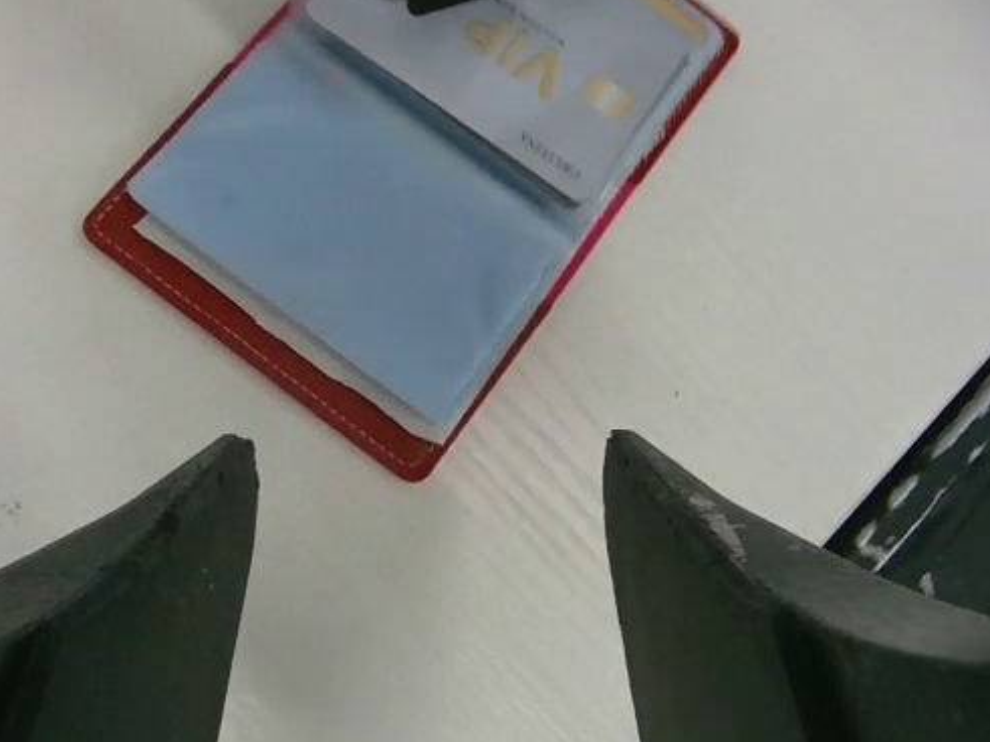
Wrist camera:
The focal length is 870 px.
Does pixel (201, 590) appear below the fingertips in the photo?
Yes.
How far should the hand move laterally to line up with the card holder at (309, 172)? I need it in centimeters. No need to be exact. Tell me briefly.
Probably 3cm left.
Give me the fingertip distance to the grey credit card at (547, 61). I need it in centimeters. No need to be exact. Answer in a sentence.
The grey credit card at (547, 61) is 12cm away.
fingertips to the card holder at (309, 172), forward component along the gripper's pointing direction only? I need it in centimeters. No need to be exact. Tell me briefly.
9cm.
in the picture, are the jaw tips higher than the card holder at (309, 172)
No.
